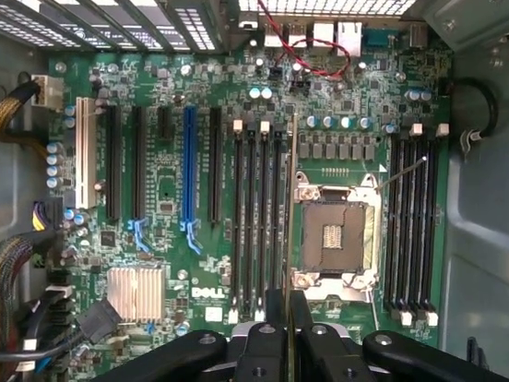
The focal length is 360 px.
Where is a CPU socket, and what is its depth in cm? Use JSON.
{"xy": [335, 236], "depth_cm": 29.5}
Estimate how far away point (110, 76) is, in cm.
29.1
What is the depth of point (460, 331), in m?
0.273
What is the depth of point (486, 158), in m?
0.252
